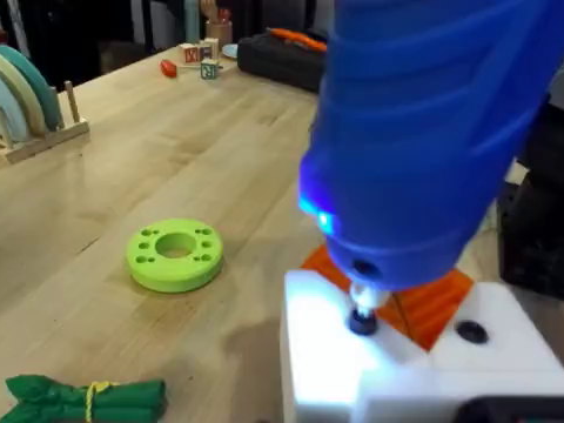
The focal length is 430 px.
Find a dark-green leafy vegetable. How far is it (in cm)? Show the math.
Pixel: (82, 397)
Opposite edges: (15, 398), (166, 398)
Size in the image = 166 − 15 = 151 px
Physical size ≈ 9.3 cm
Distance from the camera = focal length × physical size / size in the image = 430 × 9.3 / 151 = 26.5 cm
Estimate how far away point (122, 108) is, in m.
0.698
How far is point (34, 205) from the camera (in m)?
0.471
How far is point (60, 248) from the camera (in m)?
0.415
